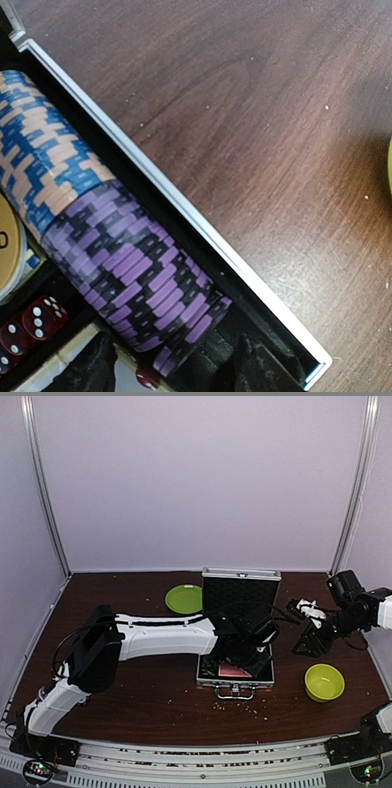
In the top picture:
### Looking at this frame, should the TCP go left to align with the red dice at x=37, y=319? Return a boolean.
true

